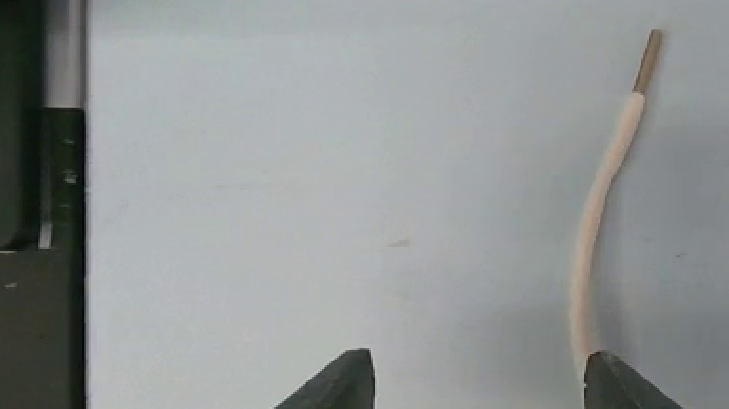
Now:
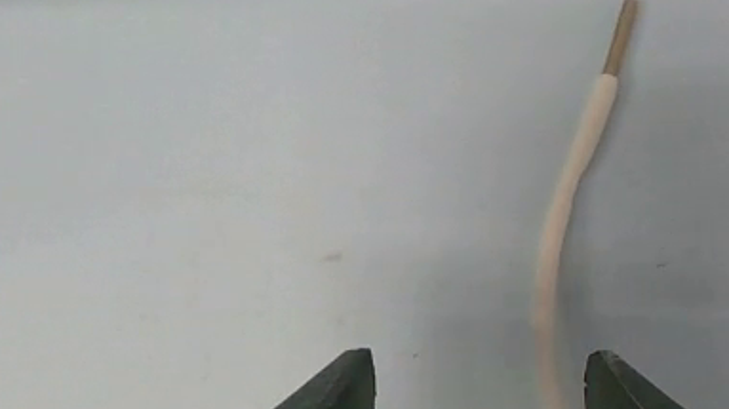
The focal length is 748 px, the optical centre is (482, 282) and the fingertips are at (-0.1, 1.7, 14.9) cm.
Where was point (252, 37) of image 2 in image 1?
[336, 60]
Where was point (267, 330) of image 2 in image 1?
[341, 306]
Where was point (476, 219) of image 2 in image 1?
[521, 220]
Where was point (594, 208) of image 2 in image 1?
[623, 210]
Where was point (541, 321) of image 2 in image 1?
[575, 312]
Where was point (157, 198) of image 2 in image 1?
[253, 191]
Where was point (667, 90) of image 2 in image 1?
[686, 107]
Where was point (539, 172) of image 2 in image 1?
[576, 178]
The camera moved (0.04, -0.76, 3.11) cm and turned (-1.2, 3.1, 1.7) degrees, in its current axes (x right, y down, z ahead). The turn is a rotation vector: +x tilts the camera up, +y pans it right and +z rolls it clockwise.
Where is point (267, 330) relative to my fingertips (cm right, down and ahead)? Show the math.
Same point in image 1: (341, 306)
Lens distortion: small
Without the rotation = (341, 306) rotated by (1.2, -3.1, -1.7) degrees = (299, 295)
Shift in y = 295 - 330 = -35 px
Pixels from centre = 295 - 282 = 13 px
Depth = (focal length · move down - pixels from centre · move ahead) / shift = (748 · (-0.76) - 13 · 3.11) / (-35) = (-568.48 - 40.43) / (-35) = -608.91 / (-35) = 17.4 cm
Right of the camera = (x - centre x) · depth / focal length = (267 - 482) · 17.4 / 748 = -5.0 cm
Down from the camera = (y - centre y) · depth / focal length = (330 - 282) · 17.4 / 748 = 1.1 cm
Offset = (right, down, depth) - fingertips = (-5.0, 1.1, 17.4) - (-0.1, 1.7, 14.9) = (-4.9, -0.6, 2.5) cm
Between the fingers? no
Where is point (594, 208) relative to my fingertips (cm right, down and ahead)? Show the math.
Same point in image 1: (623, 210)
Lens distortion: small
Without the rotation = (623, 210) rotated by (1.2, -3.1, -1.7) degrees = (579, 191)
Shift in y = 191 - 208 = -17 px
Pixels from centre = 191 - 282 = -91 px
Depth = (focal length · move down - pixels from centre · move ahead) / shift = (748 · (-0.76) - (-91) · 3.11) / (-17) = (-568.48 - (-283.01)) / (-17) = -285.47 / (-17) = 16.8 cm
Right of the camera = (x - centre x) · depth / focal length = (594 - 482) · 16.8 / 748 = 2.5 cm
Down from the camera = (y - centre y) · depth / focal length = (208 - 282) · 16.8 / 748 = -1.7 cm
Offset = (right, down, depth) - fingertips = (2.5, -1.7, 16.8) - (-0.1, 1.7, 14.9) = (2.6, -3.4, 1.9) cm
Between the fingers? no
